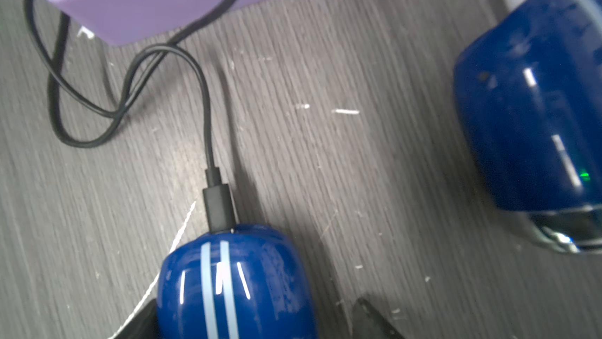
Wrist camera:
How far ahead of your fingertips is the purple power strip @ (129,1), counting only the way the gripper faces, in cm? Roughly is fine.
4 centimetres.
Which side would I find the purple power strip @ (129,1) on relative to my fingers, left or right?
Left.
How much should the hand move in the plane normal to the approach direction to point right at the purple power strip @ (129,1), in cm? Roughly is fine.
Left 5 centimetres, up 10 centimetres.
